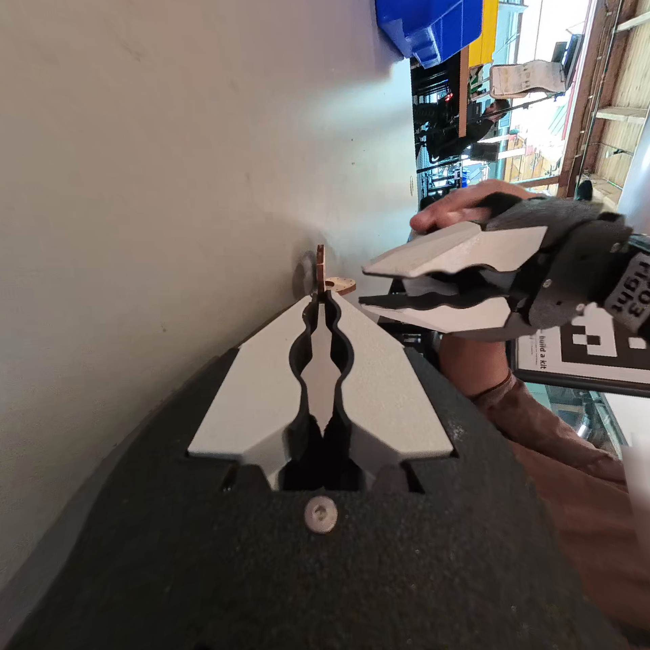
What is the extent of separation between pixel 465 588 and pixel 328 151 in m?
0.210

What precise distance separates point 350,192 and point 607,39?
7458mm

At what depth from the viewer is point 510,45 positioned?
417.4 centimetres

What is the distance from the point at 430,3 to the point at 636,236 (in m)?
0.272

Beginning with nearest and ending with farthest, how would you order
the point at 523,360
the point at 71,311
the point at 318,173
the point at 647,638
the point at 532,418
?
the point at 71,311 → the point at 318,173 → the point at 647,638 → the point at 532,418 → the point at 523,360

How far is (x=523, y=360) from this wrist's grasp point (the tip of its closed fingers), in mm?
540

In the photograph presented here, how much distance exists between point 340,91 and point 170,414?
23.3cm

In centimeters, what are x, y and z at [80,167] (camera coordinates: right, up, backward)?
(-5.6, 3.6, -6.3)

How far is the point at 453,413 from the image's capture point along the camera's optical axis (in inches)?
2.89

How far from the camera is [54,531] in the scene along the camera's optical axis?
0.060m

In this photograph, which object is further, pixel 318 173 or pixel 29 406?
pixel 318 173

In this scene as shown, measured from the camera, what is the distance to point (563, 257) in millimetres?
159

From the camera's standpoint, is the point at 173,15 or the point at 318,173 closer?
the point at 173,15

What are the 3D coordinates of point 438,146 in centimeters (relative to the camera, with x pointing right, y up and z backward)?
(136.0, 213.2, -325.6)

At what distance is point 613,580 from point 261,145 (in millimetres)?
439

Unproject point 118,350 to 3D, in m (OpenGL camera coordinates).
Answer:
(-0.053, -0.007, -0.071)

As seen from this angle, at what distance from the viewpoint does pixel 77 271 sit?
6.2 centimetres

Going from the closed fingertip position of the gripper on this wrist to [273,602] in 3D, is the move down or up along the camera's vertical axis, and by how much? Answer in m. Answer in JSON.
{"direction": "down", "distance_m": 0.055}

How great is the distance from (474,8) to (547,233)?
44.6cm

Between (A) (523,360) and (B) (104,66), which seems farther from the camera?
(A) (523,360)

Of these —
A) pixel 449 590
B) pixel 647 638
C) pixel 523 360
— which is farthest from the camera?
pixel 523 360

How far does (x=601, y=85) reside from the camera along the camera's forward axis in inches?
178.57

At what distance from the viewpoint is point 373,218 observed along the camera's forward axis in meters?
0.282

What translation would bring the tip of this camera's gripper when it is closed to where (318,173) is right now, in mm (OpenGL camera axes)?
(-4, 79, -16)

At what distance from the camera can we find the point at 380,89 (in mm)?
293

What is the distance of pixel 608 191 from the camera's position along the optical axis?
4.634 m

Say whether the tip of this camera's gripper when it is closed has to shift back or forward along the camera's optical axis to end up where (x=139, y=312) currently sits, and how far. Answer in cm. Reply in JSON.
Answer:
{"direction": "back", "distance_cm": 7.8}
